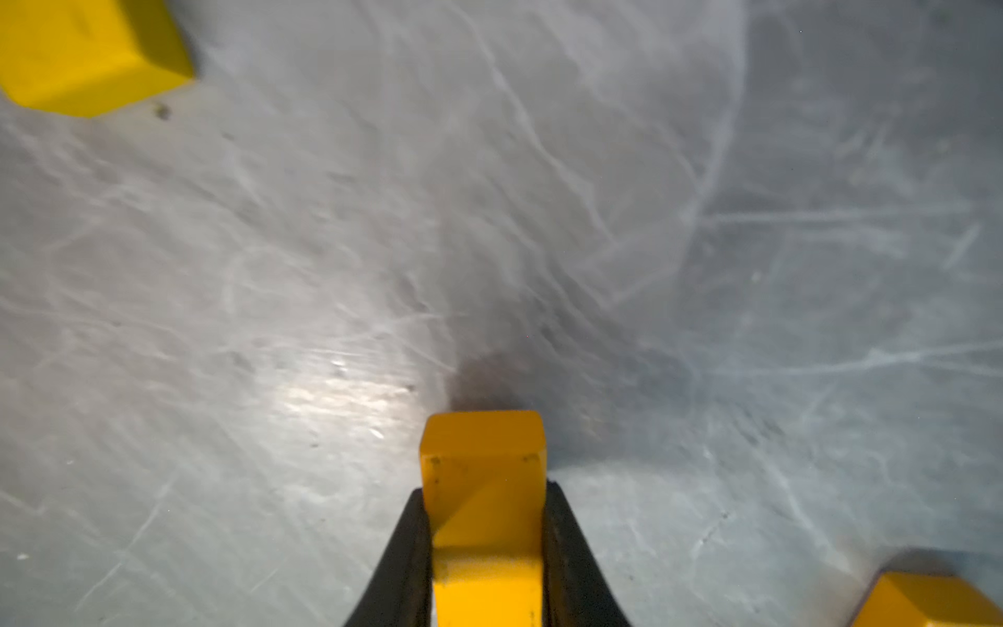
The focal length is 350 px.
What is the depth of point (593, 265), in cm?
8.8
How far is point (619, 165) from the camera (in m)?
0.082
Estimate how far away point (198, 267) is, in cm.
8.9
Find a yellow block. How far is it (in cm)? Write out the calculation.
Pixel: (482, 449)
Edge pixels: (429, 519), (541, 519)
Span in the image = 541 − 429 = 112 px
Real span ≈ 2.7 cm
Depth = focal length × real span / span in the image = 350 × 2.7 / 112 = 8.4 cm
